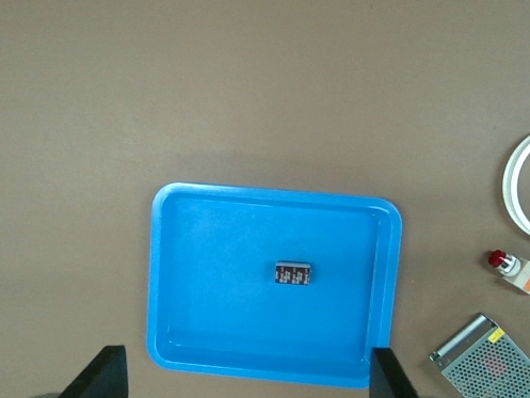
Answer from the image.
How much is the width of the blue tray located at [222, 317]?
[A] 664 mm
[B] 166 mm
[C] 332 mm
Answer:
[C]
